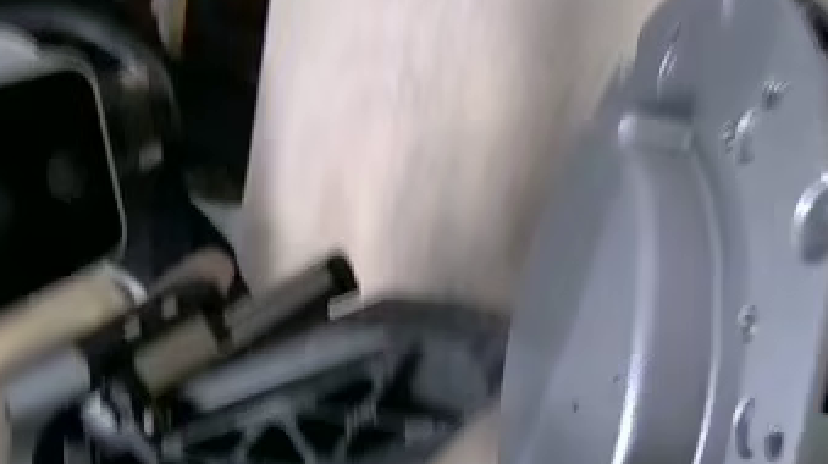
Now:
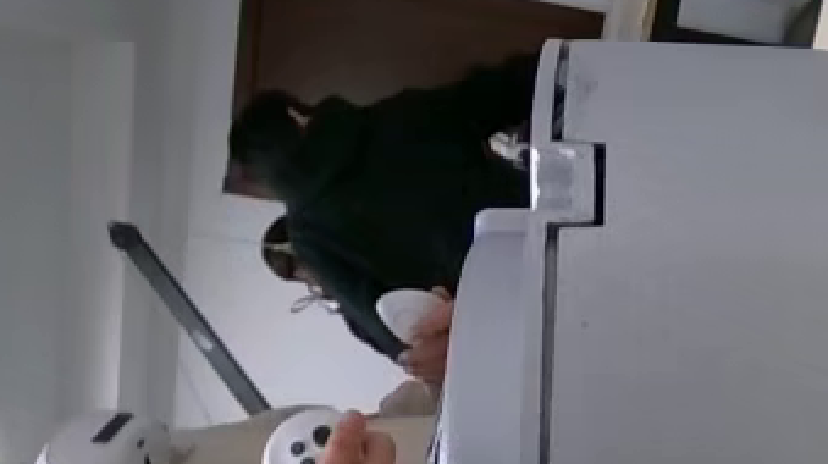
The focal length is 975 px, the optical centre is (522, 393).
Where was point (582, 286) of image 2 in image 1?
moved
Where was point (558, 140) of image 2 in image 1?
on the gripper
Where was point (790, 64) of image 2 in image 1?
moved
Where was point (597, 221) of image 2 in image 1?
moved
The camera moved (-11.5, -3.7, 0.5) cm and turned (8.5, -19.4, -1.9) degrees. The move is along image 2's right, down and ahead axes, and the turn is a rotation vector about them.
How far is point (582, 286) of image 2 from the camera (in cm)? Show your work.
In image 1: it moved, so can't triangulate
Estimated depth ≈ 6.7 cm
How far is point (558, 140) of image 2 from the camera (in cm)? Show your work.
In image 1: it moves with the camera, so can't triangulate
Estimated depth ≈ 7.4 cm
